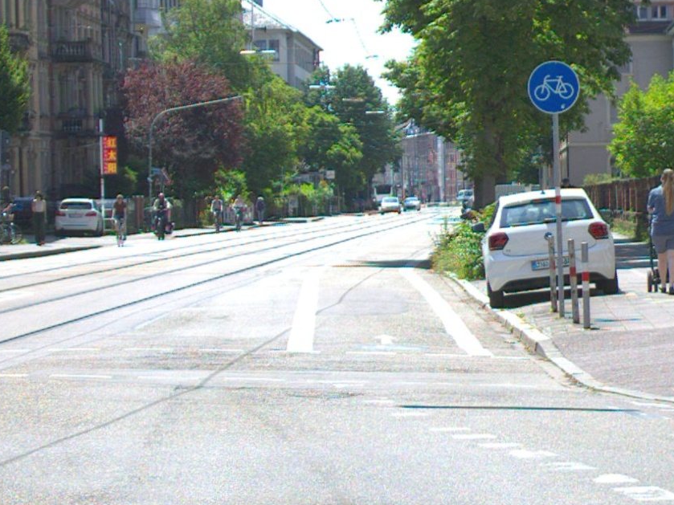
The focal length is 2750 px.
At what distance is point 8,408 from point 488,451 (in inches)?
172

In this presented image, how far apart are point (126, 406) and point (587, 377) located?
5.65m

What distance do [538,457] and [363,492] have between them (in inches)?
80.1

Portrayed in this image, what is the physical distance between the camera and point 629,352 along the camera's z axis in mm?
26103

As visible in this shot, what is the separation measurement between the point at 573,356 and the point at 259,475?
480 inches

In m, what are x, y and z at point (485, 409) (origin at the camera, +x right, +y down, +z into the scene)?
(1.06, 1.11, 19.58)

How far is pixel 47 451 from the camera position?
1604 cm

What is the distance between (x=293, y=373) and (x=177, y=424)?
16.8ft

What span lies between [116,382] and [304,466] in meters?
7.05

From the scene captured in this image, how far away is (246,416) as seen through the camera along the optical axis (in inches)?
740

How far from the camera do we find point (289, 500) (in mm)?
13289

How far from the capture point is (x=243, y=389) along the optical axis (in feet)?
70.3

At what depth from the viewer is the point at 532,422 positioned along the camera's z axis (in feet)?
59.7

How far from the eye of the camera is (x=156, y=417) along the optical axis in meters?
18.8

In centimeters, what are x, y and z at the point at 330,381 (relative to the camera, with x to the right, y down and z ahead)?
(-5, 104, 2241)

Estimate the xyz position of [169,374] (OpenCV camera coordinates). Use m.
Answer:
(-1.39, 1.01, 22.90)

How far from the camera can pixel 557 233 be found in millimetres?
35420

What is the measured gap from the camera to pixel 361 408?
771 inches
